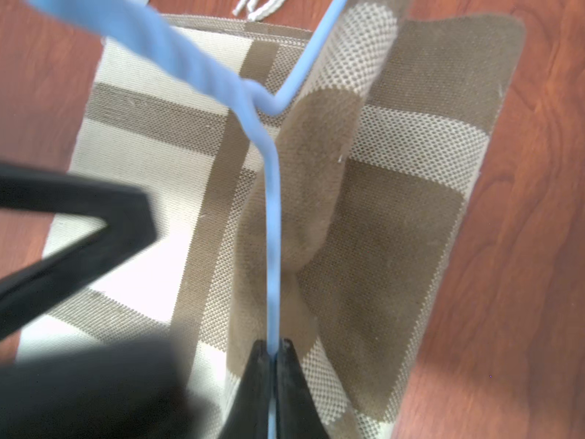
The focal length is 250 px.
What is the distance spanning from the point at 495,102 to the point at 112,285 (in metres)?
0.285

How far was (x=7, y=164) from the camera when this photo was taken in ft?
0.183

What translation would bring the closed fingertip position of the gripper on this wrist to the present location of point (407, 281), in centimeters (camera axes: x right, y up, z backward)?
(7.2, 1.6, -5.2)

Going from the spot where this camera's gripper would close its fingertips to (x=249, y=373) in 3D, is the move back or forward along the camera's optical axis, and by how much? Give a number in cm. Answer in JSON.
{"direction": "back", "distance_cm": 2.7}

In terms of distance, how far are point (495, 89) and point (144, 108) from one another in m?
0.248

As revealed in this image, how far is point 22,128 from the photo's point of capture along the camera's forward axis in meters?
0.229

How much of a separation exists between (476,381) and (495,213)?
0.089 meters

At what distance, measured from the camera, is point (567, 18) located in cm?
15.6

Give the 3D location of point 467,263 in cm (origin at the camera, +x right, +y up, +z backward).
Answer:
(10.1, -2.4, -15.2)

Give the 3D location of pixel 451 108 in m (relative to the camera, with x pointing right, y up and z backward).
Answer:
(0.091, 0.060, -0.147)

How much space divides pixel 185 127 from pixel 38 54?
206 millimetres

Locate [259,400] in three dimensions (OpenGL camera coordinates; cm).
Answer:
(-0.8, -4.2, -6.1)

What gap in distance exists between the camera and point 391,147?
15.0cm

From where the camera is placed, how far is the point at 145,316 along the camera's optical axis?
0.179 metres

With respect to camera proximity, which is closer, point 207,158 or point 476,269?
point 476,269

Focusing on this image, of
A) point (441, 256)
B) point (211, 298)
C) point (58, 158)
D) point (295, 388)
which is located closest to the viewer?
point (295, 388)

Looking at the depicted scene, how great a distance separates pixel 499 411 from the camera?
14.4cm

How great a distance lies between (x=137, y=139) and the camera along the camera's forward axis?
19.7cm

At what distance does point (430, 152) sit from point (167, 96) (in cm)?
19.8

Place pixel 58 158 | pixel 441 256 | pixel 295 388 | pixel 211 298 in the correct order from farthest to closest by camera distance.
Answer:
pixel 58 158, pixel 211 298, pixel 441 256, pixel 295 388

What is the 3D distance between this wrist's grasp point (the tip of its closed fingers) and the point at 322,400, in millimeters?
41

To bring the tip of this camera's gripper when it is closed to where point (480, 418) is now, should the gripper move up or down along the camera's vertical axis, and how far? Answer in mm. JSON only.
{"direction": "down", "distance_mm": 52}

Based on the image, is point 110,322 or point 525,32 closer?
point 525,32

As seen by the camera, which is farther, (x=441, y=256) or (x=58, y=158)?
(x=58, y=158)

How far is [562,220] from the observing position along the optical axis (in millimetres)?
148

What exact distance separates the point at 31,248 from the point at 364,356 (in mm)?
293

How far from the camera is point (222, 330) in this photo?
169 mm
